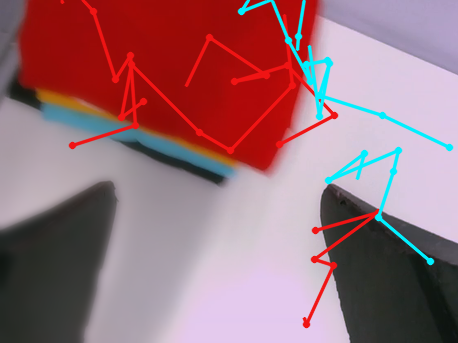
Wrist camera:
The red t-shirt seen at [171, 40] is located 231 mm from the end effector's fingertips.
